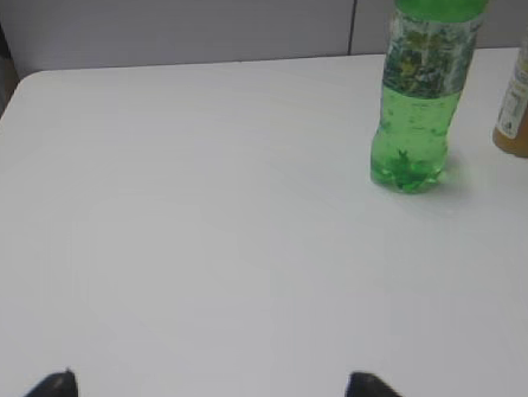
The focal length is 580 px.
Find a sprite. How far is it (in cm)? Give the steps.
Location: (420, 100)
Edges: (381, 83), (460, 95)
Size in pixels = √((460 − 381)² + (95 − 83)²) = 80 px
Actual size ≈ 5.4 cm
Distance from the camera = focal length × actual size / size in pixels = 580 × 5.4 / 80 = 39.1 cm
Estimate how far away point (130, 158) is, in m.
0.52
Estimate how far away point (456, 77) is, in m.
0.39
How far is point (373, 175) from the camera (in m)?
0.47
